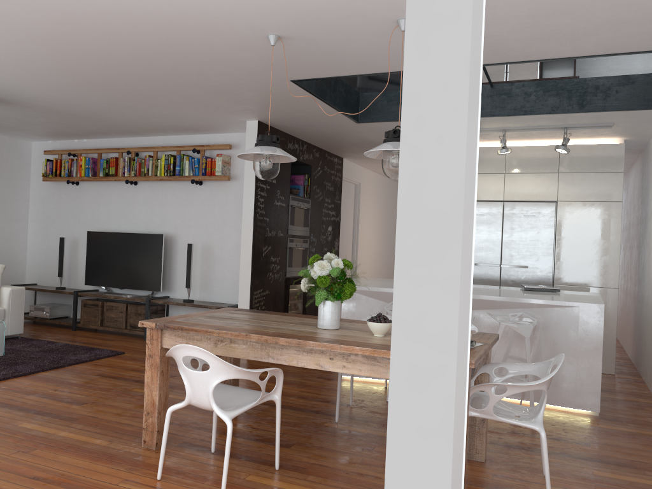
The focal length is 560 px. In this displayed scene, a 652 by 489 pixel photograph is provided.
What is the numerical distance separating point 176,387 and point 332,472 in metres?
2.04

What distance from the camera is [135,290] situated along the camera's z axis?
7232 millimetres

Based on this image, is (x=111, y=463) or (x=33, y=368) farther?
(x=33, y=368)

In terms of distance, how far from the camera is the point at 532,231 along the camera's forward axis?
6293mm

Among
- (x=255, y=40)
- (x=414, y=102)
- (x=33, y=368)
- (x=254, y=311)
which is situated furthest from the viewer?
(x=33, y=368)

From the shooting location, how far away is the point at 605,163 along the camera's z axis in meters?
6.01

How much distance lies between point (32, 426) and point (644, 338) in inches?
221

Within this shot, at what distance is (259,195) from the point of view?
6.03 m

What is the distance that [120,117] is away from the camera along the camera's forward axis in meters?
6.11

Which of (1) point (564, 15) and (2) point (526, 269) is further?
(2) point (526, 269)

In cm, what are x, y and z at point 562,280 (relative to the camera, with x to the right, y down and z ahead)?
(258, 39, 615)

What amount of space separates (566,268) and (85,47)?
5095mm

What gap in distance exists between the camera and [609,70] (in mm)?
4785

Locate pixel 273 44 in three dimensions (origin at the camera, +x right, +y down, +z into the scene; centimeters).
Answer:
(-33, -124, 351)

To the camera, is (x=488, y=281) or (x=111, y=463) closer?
(x=111, y=463)

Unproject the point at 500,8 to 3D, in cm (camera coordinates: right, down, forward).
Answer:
(92, -124, 297)

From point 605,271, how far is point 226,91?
14.1 ft

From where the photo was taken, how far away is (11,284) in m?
7.58

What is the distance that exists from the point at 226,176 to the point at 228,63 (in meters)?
2.53

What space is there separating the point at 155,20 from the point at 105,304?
15.0ft

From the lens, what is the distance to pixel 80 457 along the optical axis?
308 centimetres

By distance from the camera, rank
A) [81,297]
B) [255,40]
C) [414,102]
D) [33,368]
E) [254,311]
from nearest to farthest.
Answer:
1. [414,102]
2. [255,40]
3. [254,311]
4. [33,368]
5. [81,297]

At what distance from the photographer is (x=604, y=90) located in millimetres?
4924
